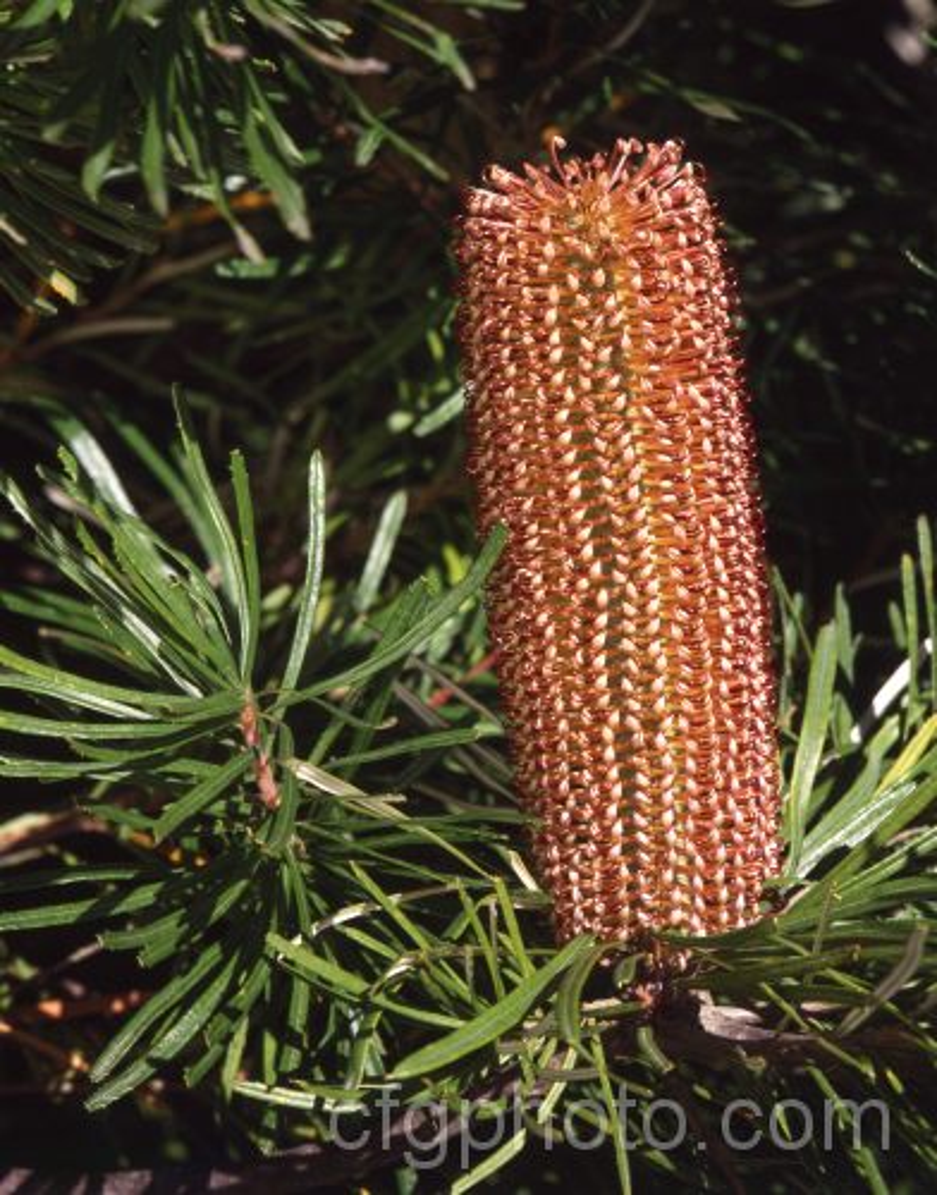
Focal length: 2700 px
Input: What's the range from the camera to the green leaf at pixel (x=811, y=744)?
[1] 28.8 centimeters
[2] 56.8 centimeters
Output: 2
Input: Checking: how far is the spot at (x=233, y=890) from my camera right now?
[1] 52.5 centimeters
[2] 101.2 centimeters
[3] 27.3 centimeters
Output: 1
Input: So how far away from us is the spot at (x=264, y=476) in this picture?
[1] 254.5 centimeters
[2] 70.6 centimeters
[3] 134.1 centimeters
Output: 2
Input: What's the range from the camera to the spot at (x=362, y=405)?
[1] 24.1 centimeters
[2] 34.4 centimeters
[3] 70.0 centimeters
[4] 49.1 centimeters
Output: 3
